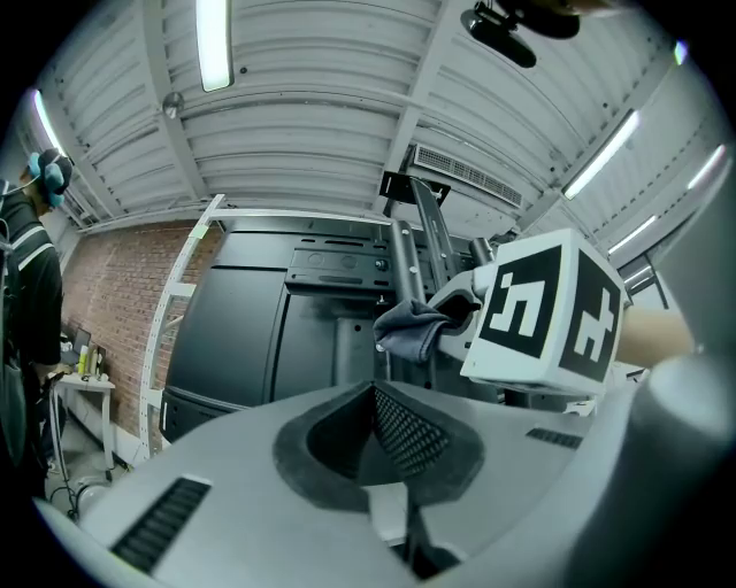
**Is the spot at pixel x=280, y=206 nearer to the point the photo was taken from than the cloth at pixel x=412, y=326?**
nope

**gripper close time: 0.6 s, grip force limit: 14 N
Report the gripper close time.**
0.6 s

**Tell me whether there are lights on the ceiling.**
Yes, several long, bright lights are on the ceiling.

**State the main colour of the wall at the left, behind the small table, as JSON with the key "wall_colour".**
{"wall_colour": "reddish brown"}

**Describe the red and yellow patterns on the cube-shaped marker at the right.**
The patterns on the cube-shaped marker are actually black and white, not red and yellow.

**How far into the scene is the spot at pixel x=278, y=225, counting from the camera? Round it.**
about 19 inches

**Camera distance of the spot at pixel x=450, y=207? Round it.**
about 57 inches

